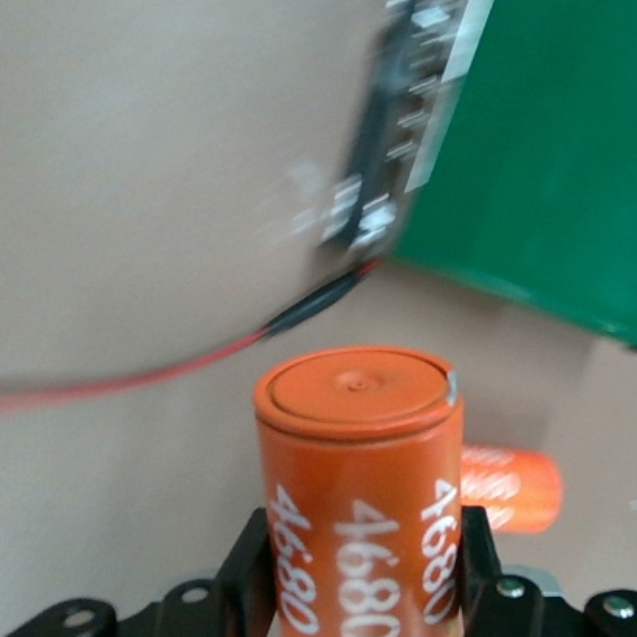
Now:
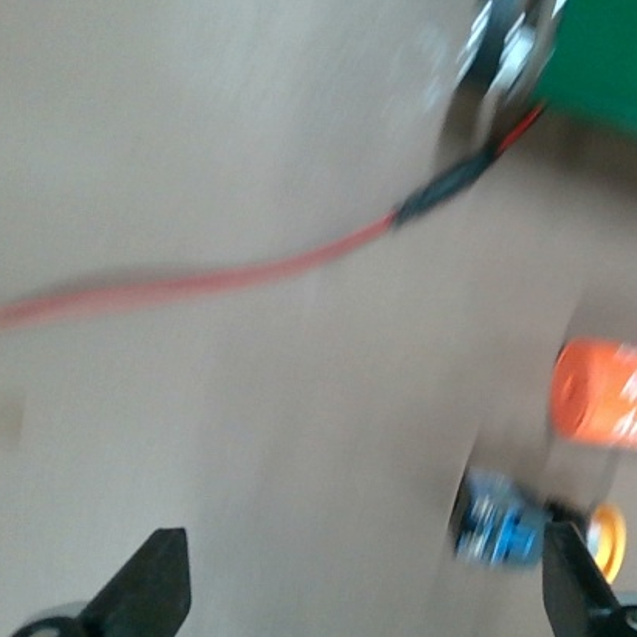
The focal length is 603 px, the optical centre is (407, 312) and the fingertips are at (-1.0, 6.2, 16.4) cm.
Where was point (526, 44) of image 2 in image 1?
[387, 218]
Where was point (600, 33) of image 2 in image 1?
[448, 211]
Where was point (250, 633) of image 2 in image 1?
out of view
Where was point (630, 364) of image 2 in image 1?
[466, 465]
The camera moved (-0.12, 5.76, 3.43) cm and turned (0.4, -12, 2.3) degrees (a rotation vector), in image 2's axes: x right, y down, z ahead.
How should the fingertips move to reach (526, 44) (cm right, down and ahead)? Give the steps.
In image 1: (387, 218)
Lens distortion: small
Corrected for the turn = (387, 218) rotated by (-0.4, 12, -2.3) degrees = (511, 219)
Disparity in y = 219 - 44 = 175 px
Pixels from centre = 219 - 312 = -93 px
Depth = (focal length * move down - pixels from centre * move ahead) / disparity = (603 * 5.76 - (-93) * 3.43) / 175 = (3473.28 - (-318.99)) / 175 = 3792.27 / 175 = 21.7 cm
Right of the camera = (x - centre x) * depth / focal length = (526 - 407) * 21.7 / 603 = 4.3 cm
Down from the camera = (y - centre y) * depth / focal length = (44 - 312) * 21.7 / 603 = -9.6 cm
From the fingertips = (right, down, depth) - fingertips = (4.3, -9.6, 21.7) - (-1.0, 6.2, 16.4) = (5.3, -15.8, 5.3) cm
Would the fingertips close on that exact spot? no
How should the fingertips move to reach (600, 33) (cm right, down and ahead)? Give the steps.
In image 1: (448, 211)
Lens distortion: small
Corrected for the turn = (448, 211) rotated by (-0.4, 12, -2.3) degrees = (574, 208)
Disparity in y = 208 - 33 = 175 px
Pixels from centre = 208 - 312 = -104 px
Depth = (focal length * move down - pixels from centre * move ahead) / disparity = (603 * 5.76 - (-104) * 3.43) / 175 = (3473.28 - (-356.72)) / 175 = 3830 / 175 = 21.9 cm
Right of the camera = (x - centre x) * depth / focal length = (600 - 407) * 21.9 / 603 = 7.0 cm
Down from the camera = (y - centre y) * depth / focal length = (33 - 312) * 21.9 / 603 = -10.1 cm
From the fingertips = (right, down, depth) - fingertips = (7.0, -10.1, 21.9) - (-1.0, 6.2, 16.4) = (8.0, -16.3, 5.5) cm
Would the fingertips close on that exact spot? no
